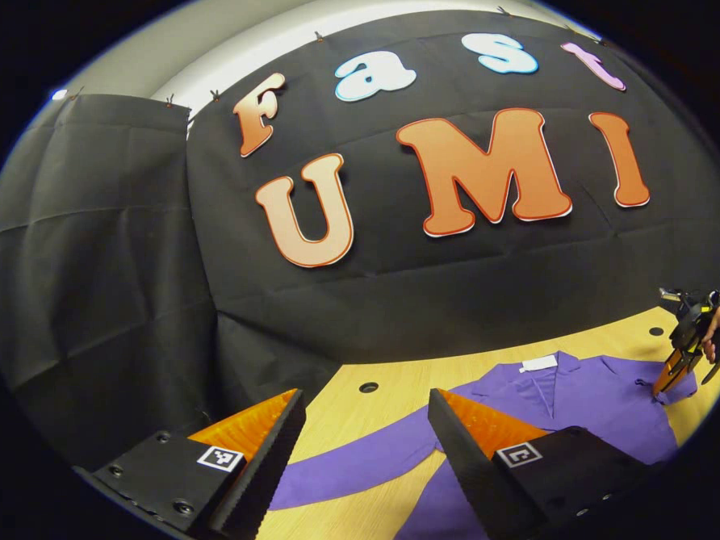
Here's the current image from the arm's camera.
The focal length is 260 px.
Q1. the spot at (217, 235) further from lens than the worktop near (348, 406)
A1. Yes

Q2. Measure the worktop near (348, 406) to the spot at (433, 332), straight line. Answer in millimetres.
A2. Approx. 334 millimetres

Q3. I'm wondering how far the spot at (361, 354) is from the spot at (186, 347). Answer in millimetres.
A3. Approx. 594 millimetres

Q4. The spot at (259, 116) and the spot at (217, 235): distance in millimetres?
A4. Approx. 497 millimetres

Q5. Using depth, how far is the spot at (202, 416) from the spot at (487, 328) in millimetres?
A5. Approx. 985 millimetres

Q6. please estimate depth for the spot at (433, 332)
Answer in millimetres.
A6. Approx. 697 millimetres

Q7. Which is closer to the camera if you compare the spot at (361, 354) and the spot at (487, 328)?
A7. The spot at (487, 328)

